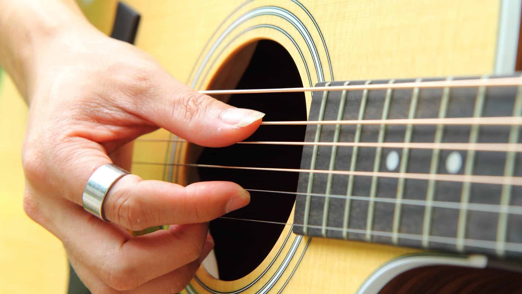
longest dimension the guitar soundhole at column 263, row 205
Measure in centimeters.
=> My estimate is 11 cm.
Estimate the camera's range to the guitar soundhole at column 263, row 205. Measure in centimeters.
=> 23 cm from the camera.
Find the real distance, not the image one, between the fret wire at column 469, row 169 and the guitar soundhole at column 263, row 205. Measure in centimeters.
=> Roughly 10 cm in a straight line.
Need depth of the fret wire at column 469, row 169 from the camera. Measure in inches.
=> The camera is 6 in from the fret wire at column 469, row 169.
